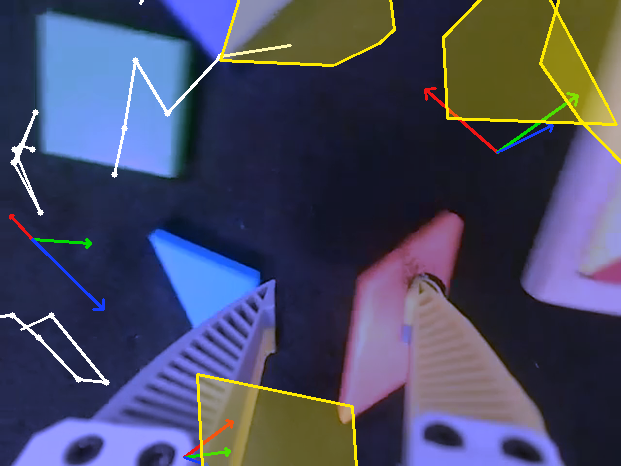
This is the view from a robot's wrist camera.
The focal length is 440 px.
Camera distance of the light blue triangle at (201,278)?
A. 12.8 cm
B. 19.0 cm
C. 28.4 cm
A
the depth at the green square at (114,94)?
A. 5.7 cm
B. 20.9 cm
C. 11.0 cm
C
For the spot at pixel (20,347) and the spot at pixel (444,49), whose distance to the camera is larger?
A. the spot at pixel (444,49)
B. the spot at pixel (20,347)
B
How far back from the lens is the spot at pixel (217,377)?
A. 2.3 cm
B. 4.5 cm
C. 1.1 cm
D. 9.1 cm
D
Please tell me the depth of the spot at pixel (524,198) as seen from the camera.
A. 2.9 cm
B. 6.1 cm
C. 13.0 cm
C
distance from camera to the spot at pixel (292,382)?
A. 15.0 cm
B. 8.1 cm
A
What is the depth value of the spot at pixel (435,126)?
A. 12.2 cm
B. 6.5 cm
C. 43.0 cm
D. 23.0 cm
A
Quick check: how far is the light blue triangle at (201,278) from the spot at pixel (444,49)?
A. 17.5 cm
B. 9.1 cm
B
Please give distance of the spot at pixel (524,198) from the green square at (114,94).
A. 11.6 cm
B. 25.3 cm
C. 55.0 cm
A
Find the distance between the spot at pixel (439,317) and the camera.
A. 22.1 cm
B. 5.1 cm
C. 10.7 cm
C
